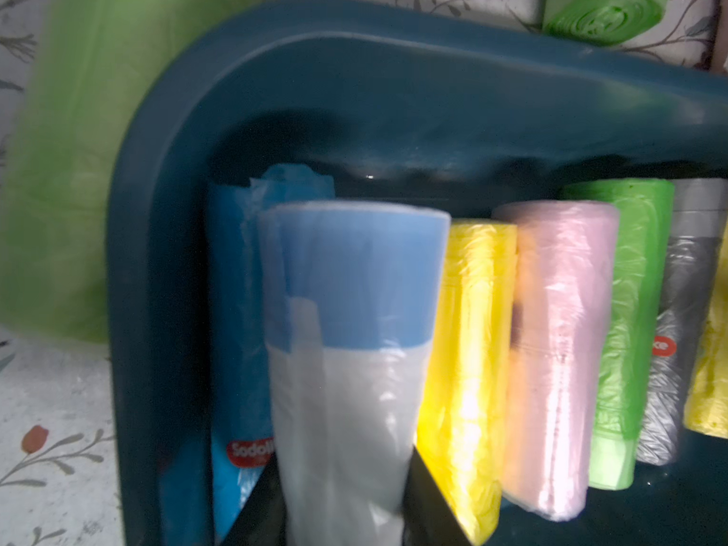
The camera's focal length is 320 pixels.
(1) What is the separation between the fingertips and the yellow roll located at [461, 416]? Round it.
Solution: About 6 centimeters.
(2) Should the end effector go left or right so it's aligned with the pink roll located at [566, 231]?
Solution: Right.
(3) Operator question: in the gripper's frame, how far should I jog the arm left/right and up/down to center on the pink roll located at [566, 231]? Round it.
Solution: 9 centimeters to the right, 4 centimeters up.
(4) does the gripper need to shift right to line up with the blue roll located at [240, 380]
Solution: Nope.
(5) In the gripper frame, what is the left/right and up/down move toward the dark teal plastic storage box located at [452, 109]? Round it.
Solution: 4 centimeters to the right, 8 centimeters up.
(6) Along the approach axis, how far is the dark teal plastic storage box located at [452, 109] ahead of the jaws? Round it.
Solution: About 6 centimeters.
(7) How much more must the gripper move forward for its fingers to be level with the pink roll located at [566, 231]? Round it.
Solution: About 6 centimeters.
